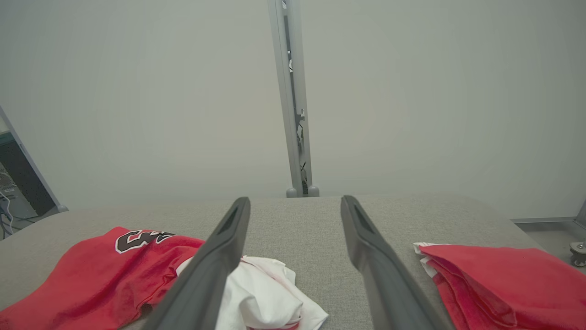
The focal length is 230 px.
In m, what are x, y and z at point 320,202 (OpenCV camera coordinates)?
(0.058, 0.040, 0.471)

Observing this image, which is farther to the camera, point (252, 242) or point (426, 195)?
point (426, 195)

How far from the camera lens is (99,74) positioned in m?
0.666

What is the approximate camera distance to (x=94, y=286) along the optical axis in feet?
0.855

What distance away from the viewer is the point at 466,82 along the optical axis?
59.1 centimetres

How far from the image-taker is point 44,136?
2.531ft

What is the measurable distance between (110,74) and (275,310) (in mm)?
837

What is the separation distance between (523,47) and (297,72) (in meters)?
0.581

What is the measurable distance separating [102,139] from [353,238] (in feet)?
3.184

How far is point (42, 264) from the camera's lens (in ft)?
1.190

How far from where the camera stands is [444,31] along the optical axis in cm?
54.6

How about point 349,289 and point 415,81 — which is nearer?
point 349,289

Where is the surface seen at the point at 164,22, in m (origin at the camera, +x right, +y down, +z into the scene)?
(-0.344, -0.433, 0.594)

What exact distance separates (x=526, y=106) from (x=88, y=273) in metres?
1.016

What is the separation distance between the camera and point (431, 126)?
65.5 centimetres

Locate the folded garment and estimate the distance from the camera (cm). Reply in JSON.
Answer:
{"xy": [499, 280], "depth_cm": 20.4}

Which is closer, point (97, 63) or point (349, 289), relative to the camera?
point (349, 289)

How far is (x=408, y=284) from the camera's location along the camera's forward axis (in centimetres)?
6.3
